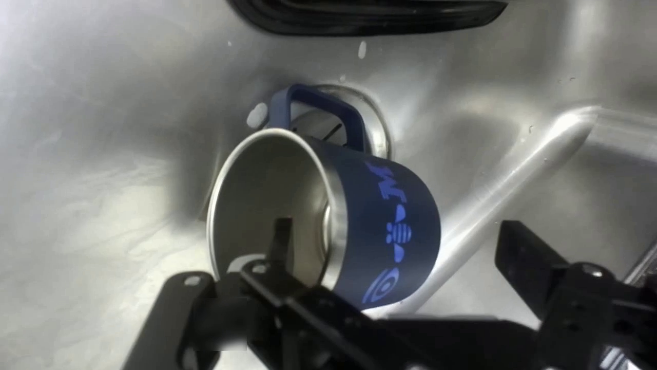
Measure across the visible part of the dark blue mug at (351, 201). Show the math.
True size: about 11.5 cm
Endpoints: (221, 171), (439, 222)
Size in the image = sqrt((439 - 221)^2 + (222 - 171)^2) = 224 px
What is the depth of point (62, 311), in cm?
17.8
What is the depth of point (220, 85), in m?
0.177
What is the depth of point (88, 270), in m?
0.177
